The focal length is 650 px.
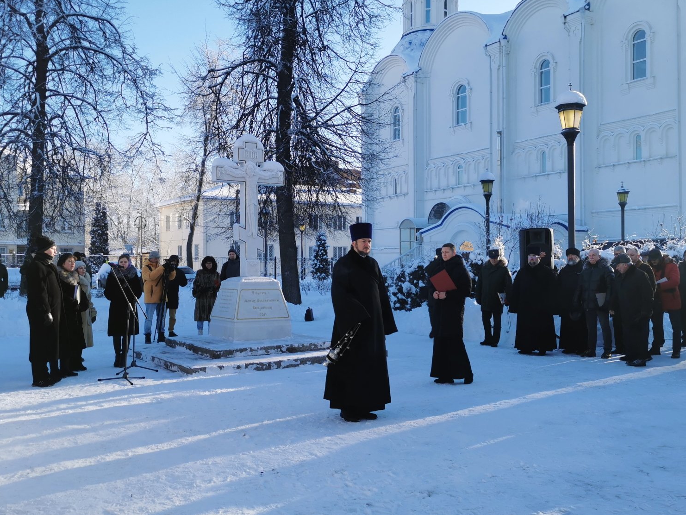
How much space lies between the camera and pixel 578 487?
13.7 feet

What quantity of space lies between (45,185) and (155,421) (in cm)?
1130

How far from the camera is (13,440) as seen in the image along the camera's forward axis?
539 cm

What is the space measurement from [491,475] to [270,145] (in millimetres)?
13017

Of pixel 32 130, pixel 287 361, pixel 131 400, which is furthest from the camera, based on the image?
pixel 32 130

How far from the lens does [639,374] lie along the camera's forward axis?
842 centimetres

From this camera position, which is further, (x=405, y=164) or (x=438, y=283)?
(x=405, y=164)

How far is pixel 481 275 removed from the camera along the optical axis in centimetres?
1151

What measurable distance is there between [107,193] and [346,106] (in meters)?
9.68

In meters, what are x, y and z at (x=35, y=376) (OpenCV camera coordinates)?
(-3.69, 1.43, 7.79)

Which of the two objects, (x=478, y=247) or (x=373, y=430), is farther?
(x=478, y=247)

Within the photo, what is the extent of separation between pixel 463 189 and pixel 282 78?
55.7 feet

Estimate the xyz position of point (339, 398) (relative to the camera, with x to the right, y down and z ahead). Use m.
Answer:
(-0.04, 1.32, 6.07)

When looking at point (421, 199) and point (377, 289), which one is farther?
point (421, 199)

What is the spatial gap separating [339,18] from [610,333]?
10594mm

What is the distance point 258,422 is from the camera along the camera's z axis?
5943 mm

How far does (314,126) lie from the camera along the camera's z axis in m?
16.0

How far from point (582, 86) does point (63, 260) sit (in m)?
23.2

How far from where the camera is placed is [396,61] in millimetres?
35843

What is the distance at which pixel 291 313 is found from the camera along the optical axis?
1629 centimetres

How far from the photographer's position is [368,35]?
16343mm

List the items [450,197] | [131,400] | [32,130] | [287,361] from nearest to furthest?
[131,400] → [287,361] → [32,130] → [450,197]

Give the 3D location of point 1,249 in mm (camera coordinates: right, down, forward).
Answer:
(-29241, -695, 55484)
